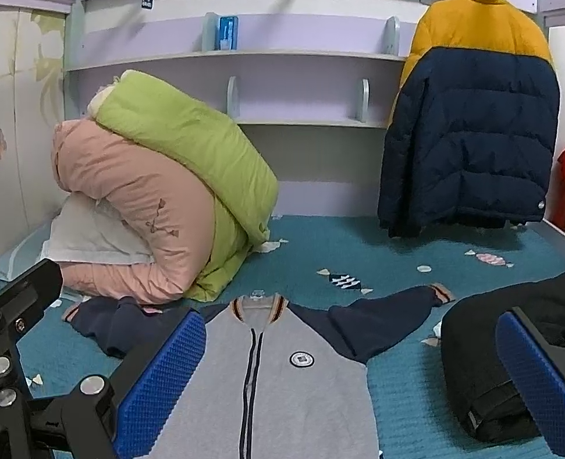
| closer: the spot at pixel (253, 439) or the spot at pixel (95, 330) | the spot at pixel (253, 439) |
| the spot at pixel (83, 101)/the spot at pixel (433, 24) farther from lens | the spot at pixel (83, 101) |
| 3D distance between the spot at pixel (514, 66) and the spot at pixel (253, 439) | 113.3 cm |
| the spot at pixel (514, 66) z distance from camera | 80.1 cm |
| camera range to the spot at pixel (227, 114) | 113.3 cm |
